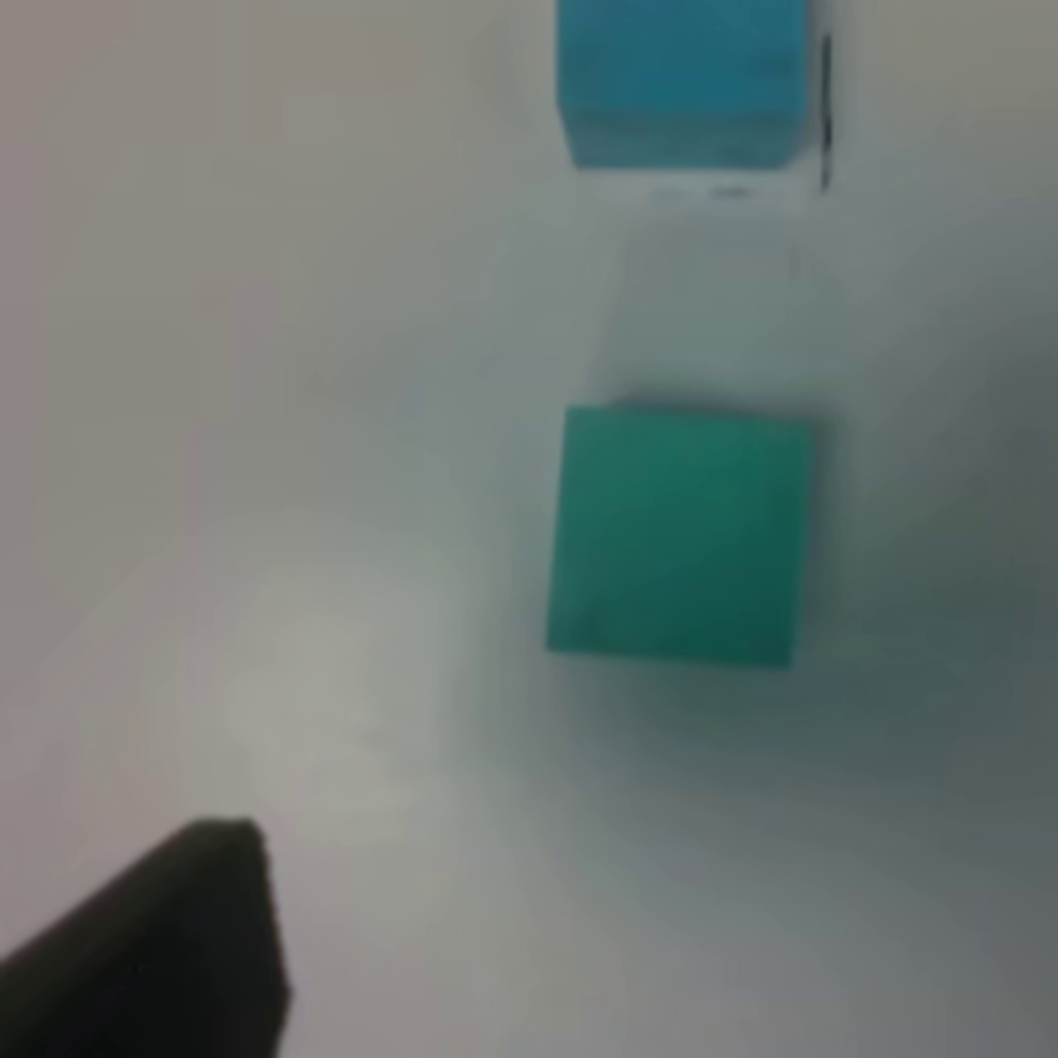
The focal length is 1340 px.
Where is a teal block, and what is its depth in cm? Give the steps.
Position in the image: (684, 508)
Opposite edges: (558, 527), (804, 546)
Span in pixels = sqrt((804 - 558)^2 + (546 - 527)^2) = 247 px
True span: about 4.1 cm
Depth = focal length * true span / span in pixels = 1340 * 4.1 / 247 = 22.2 cm
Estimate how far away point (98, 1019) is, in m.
0.089
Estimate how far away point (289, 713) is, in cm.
25.0
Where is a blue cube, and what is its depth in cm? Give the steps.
Position in the image: (668, 82)
Opposite edges: (558, 84), (807, 84)
Span in pixels = 807 - 558 = 249 px
True span: about 4.2 cm
Depth = focal length * true span / span in pixels = 1340 * 4.2 / 249 = 22.6 cm
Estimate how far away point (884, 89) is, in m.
0.264
